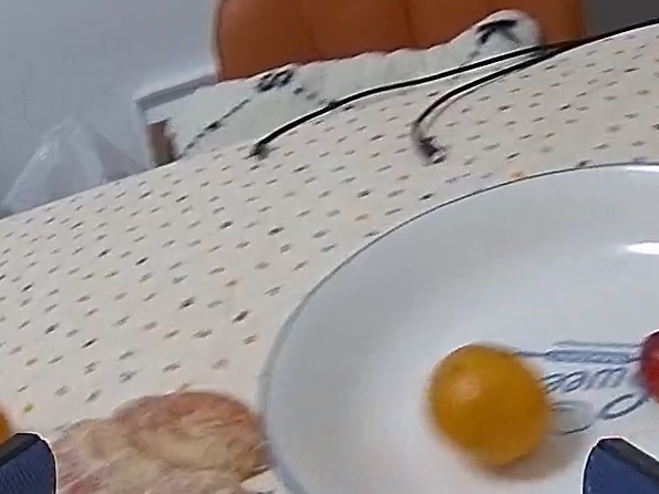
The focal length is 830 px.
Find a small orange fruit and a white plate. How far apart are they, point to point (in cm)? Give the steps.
Small orange fruit: at (485, 400), depth ≈ 24.2 cm
White plate: at (565, 269), depth ≈ 32.3 cm
Gap in the image plane ≈ 6.1 cm
Depth gap = 32.3 − 24.2 = 8.1 cm
Total distance = √(gap in the image plane² + depth gap²) = √(6.1² + 8.1²) = 10.1 cm
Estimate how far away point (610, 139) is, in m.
0.442
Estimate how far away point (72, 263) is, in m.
0.536
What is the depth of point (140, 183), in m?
0.635
